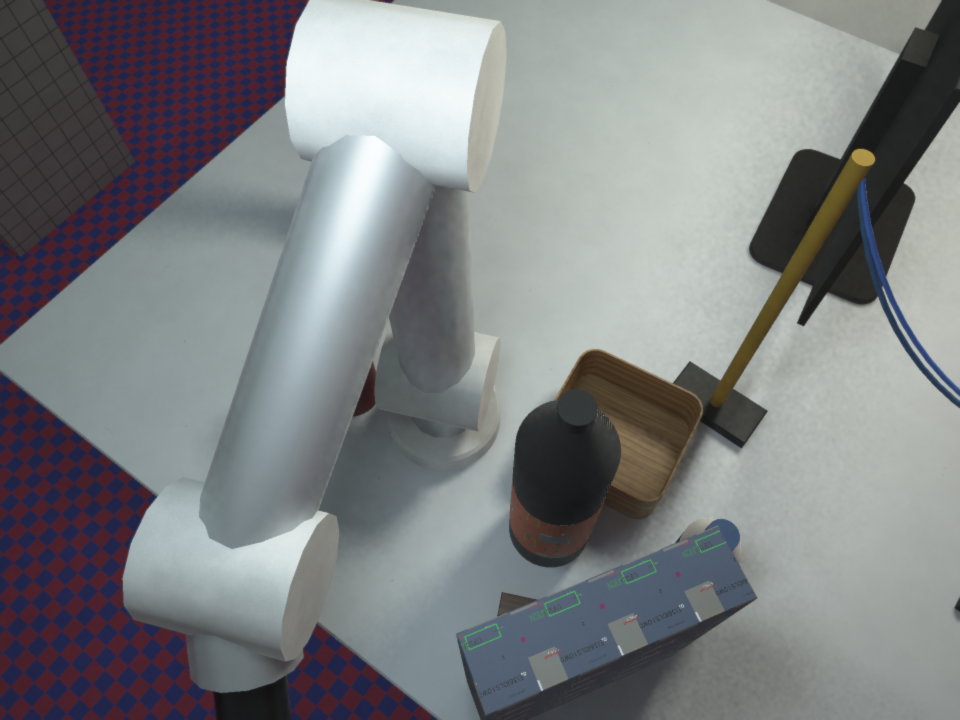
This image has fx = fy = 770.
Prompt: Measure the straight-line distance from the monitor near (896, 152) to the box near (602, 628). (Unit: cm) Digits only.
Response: 50.4

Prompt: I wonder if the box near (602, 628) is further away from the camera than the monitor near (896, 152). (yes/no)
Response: no

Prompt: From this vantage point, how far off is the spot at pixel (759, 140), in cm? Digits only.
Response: 111.3

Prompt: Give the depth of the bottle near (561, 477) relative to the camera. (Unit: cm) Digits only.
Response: 61.1

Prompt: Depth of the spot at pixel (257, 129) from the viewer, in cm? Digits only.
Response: 113.4

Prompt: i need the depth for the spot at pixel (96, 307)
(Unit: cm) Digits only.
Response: 98.9

